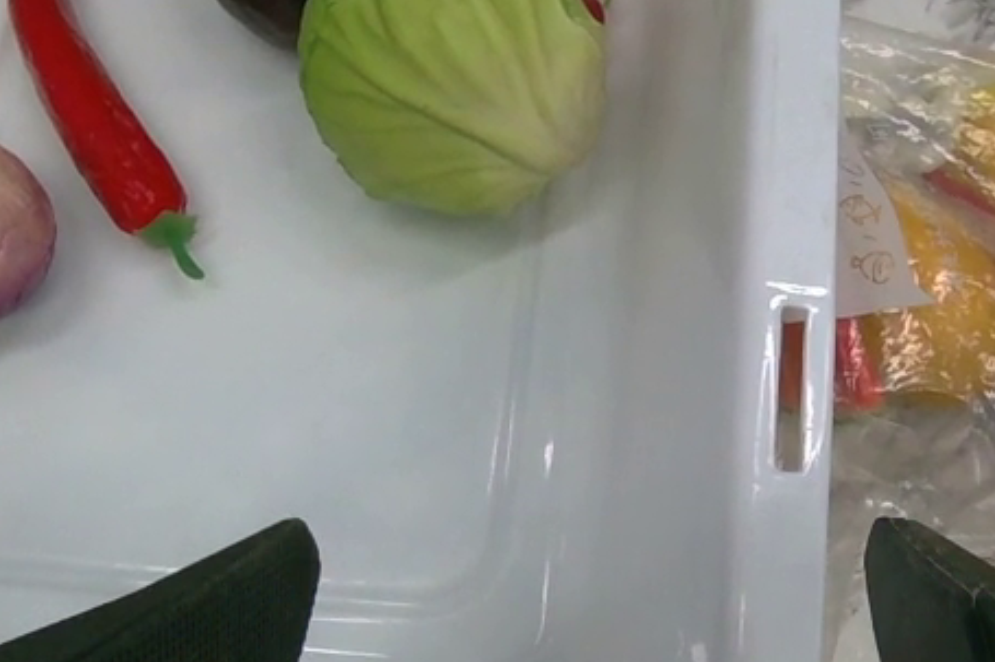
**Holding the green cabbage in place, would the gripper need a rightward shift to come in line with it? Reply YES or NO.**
NO

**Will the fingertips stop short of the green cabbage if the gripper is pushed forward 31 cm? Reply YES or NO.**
NO

